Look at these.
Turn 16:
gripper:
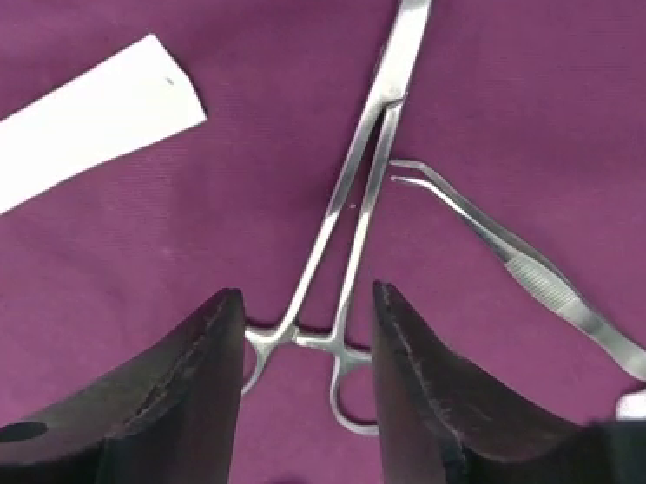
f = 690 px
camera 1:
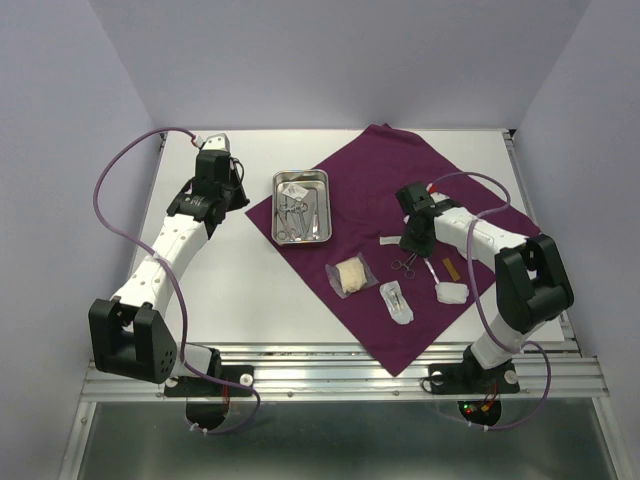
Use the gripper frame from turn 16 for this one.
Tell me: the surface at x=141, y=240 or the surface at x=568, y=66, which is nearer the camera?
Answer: the surface at x=568, y=66
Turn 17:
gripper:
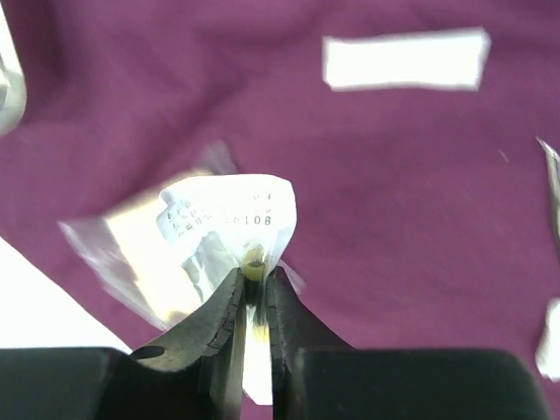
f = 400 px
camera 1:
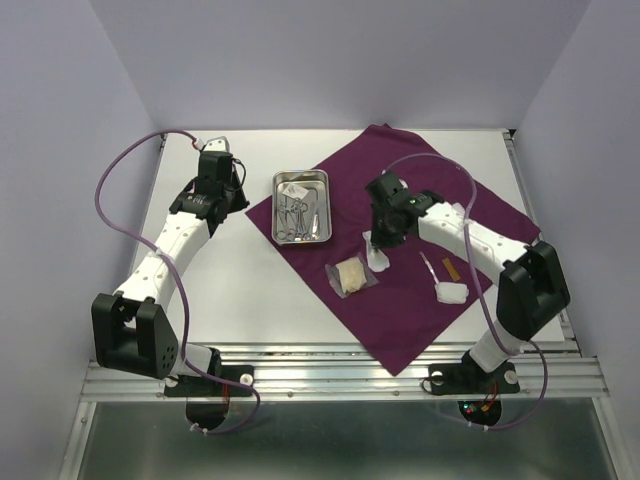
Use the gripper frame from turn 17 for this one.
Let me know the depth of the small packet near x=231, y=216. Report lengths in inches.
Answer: 5.6 in
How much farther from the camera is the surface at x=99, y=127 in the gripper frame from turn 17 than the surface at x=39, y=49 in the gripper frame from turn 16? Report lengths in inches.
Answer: 2.8 in
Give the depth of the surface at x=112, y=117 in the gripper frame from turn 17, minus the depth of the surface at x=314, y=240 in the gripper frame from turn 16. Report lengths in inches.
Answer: 1.8 in
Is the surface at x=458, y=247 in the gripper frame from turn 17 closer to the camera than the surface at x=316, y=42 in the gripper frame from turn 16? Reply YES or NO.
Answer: NO
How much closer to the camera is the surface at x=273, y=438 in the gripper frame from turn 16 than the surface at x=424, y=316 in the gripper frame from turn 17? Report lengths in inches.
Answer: 1.8 in
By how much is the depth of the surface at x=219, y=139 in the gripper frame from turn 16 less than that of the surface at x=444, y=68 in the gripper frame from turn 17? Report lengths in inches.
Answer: 1.3 in
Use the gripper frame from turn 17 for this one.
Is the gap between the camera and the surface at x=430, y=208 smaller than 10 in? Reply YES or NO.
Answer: YES
